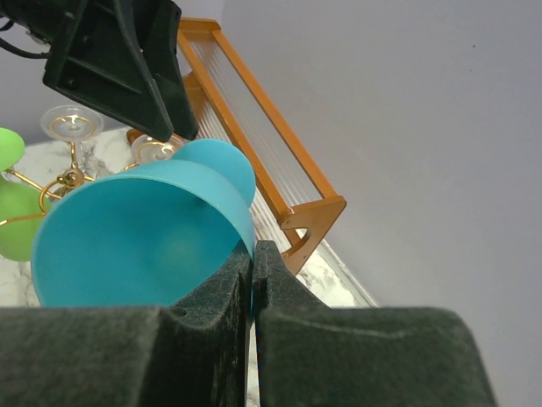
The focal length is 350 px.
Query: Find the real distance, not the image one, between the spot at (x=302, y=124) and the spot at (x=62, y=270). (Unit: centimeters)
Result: 68.3
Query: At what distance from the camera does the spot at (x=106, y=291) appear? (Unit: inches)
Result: 6.1
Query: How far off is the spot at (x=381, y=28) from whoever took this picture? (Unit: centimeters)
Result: 56.0
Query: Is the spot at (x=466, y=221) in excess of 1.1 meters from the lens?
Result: nope
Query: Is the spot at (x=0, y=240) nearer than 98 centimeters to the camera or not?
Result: yep
